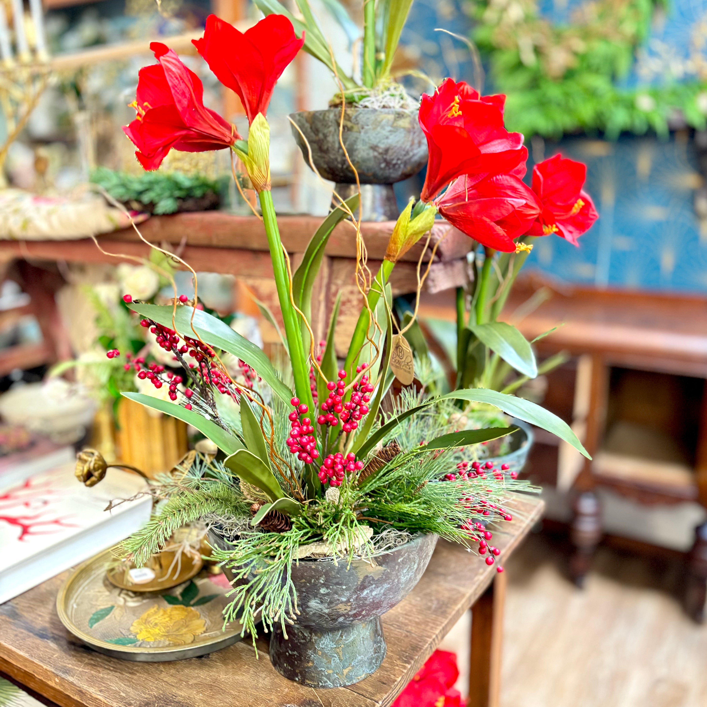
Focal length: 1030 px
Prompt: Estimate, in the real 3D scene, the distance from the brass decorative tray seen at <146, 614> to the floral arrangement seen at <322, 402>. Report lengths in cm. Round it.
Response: About 38 centimeters

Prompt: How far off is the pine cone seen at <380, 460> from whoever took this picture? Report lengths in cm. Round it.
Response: About 115 centimeters

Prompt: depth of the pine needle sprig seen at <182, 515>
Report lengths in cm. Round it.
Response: About 114 centimeters

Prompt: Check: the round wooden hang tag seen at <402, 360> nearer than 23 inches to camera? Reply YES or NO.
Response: NO

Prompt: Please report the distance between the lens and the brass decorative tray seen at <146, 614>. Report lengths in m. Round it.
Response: About 1.31 meters

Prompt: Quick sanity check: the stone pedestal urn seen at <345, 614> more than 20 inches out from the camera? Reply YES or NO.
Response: YES

